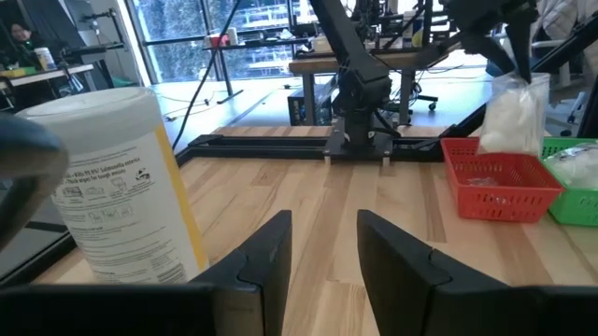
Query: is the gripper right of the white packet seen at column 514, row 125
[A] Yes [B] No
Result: B
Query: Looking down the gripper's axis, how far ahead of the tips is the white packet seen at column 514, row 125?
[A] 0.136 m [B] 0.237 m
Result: B
